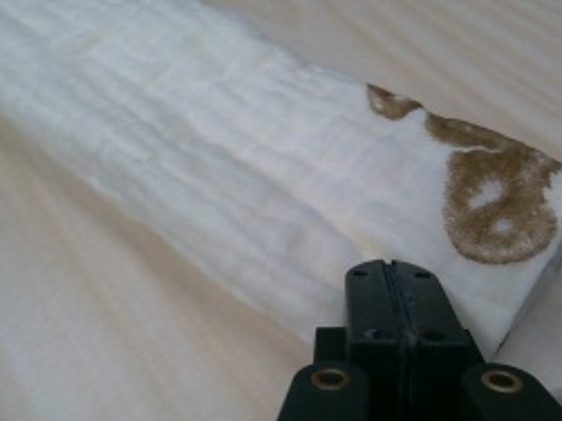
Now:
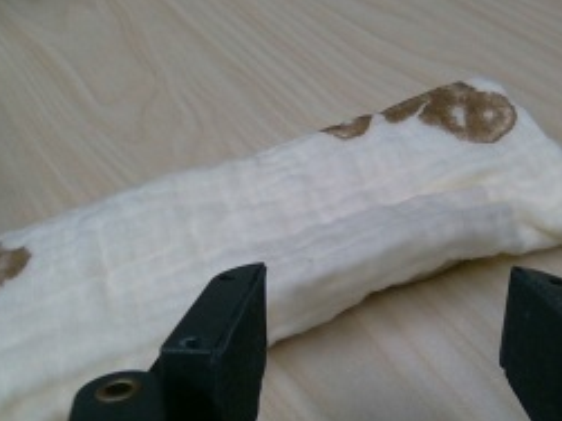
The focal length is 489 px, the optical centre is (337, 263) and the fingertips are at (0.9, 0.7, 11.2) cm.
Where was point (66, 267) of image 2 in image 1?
[100, 9]
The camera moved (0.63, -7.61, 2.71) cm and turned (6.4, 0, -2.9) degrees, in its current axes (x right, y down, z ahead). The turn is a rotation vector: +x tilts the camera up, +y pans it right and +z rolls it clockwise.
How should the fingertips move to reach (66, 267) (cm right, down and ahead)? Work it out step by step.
Match in image 1: (100, 9)
Lens distortion: small
With the camera's turn undone = (100, 9) rotated by (-6.4, 0, 2.9) degrees = (123, 64)
Shift in y = 64 - 267 = -203 px
Pixels from centre = 64 - 263 = -199 px
Depth = (focal length * move down - pixels from centre * move ahead) / shift = (489 * (-7.61) - (-199) * 2.71) / (-203) = (-3721.29 - (-539.29)) / (-203) = -3182 / (-203) = 15.7 cm
Right of the camera = (x - centre x) * depth / focal length = (66 - 337) * 15.7 / 489 = -8.7 cm
Down from the camera = (y - centre y) * depth / focal length = (267 - 263) * 15.7 / 489 = 0.1 cm
Offset = (right, down, depth) - fingertips = (-8.7, 0.1, 15.7) - (0.9, 0.7, 11.2) = (-9.6, -0.6, 4.5) cm
Would the fingertips close on that exact spot? no
